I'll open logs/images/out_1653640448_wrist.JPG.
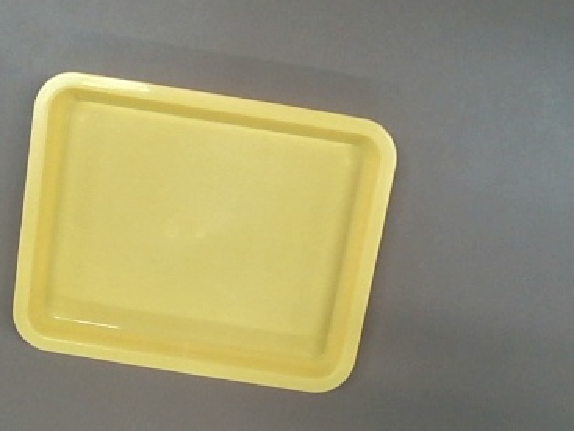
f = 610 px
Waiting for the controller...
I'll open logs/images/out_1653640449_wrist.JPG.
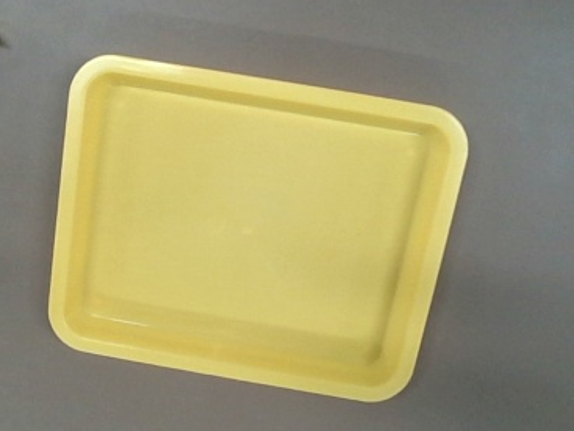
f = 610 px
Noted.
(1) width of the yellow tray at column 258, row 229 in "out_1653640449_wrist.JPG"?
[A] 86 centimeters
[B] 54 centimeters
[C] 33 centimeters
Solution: [C]
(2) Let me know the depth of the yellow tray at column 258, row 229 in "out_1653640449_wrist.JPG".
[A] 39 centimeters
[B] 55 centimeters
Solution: [B]
